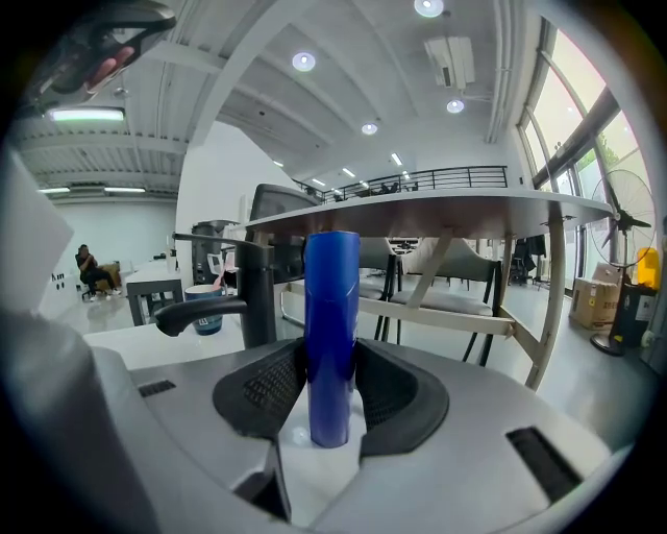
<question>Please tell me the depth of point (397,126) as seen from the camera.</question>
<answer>4.37 meters</answer>
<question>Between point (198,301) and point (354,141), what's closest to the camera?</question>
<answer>point (198,301)</answer>
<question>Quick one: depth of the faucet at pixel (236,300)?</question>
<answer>0.14 meters</answer>
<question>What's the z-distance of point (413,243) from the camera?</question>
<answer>4.92 meters</answer>
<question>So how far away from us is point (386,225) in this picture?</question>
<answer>0.47 meters</answer>
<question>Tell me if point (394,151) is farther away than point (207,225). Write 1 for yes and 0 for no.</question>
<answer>1</answer>
